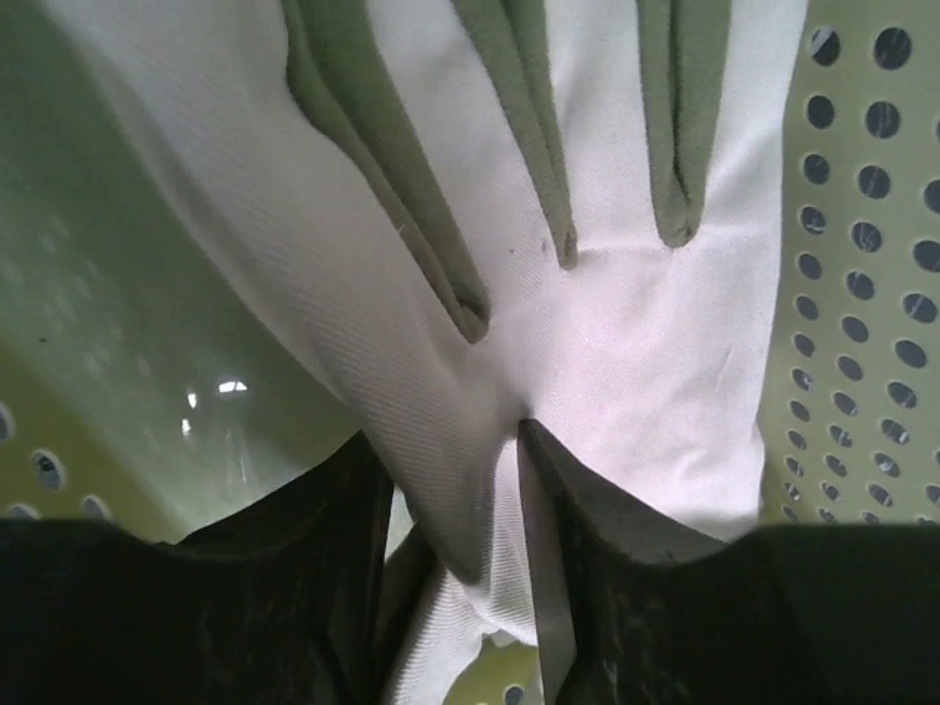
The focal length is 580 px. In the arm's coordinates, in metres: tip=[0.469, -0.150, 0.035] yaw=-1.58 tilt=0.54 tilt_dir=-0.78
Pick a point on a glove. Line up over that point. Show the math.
Glove: pixel (588, 338)
Spot straight below the gripper: (455, 429)
Gap right in the image ≈ 0.037 m
Gap up in the image ≈ 0.020 m
Image right, in the arm's axes = (cos(yaw), sin(yaw)) = (cos(-1.58), sin(-1.58)) = (-0.009, -1.000)
Image up, in the arm's axes = (-sin(yaw), cos(yaw)) = (1.000, -0.009)
Move = gap right × image right + gap up × image up = 0.037 × (-0.009, -1.000) + 0.020 × (1.000, -0.009) = (0.020, -0.037) m
Target = tip + move = (0.469, -0.150) + (0.020, -0.037) = (0.489, -0.187) m
Distance to move = √(0.020² + (-0.037)²) = 0.042 m
Lined up already (within 0.02 m)? 0.042 ≥ 0.02, so no
